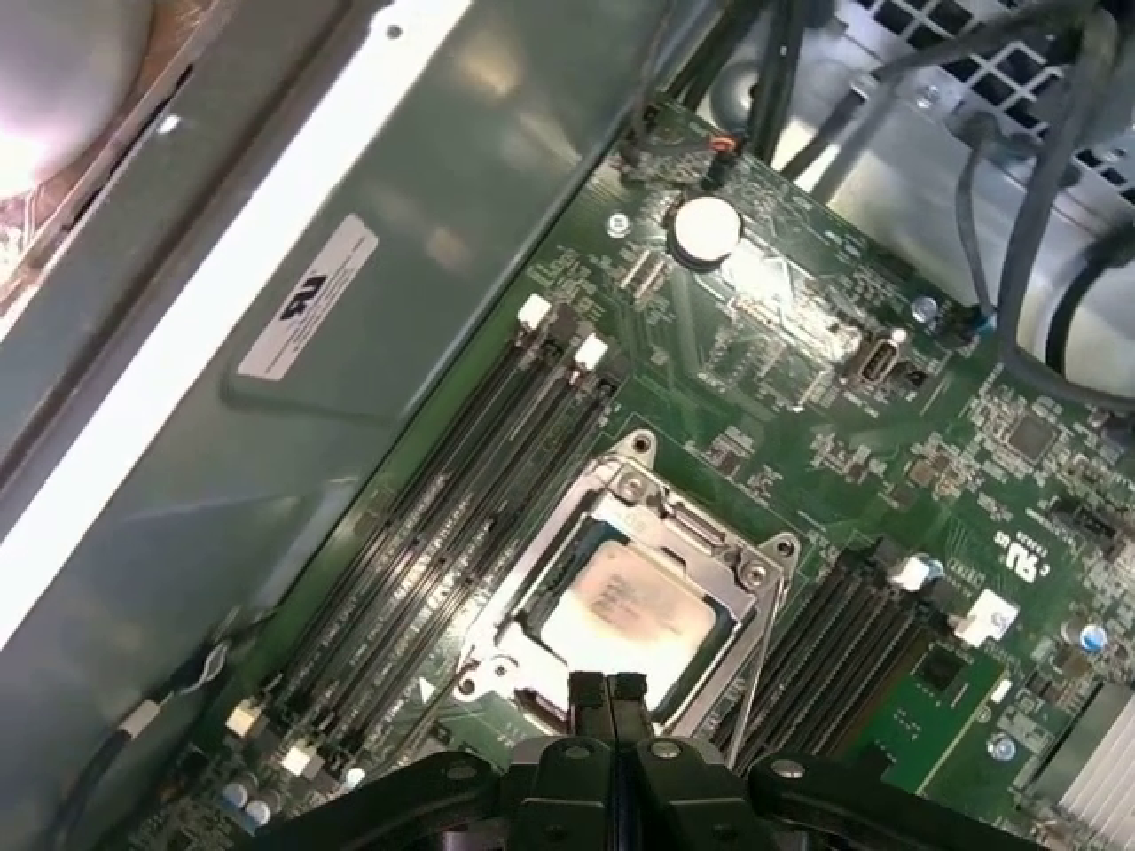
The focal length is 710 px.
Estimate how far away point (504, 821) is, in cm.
10.4
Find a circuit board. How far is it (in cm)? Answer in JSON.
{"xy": [935, 460], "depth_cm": 22.1}
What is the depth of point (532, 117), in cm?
14.9
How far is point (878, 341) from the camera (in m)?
0.210
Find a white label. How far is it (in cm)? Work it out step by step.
Location: (352, 243)
Endpoints: (256, 377), (364, 225)
Apparent size = √((364 - 256)² + (377 - 225)²) = 186 px
True size ≈ 3.0 cm
Depth = focal length · true size / apparent size = 710 · 3.0 / 186 = 11.5 cm
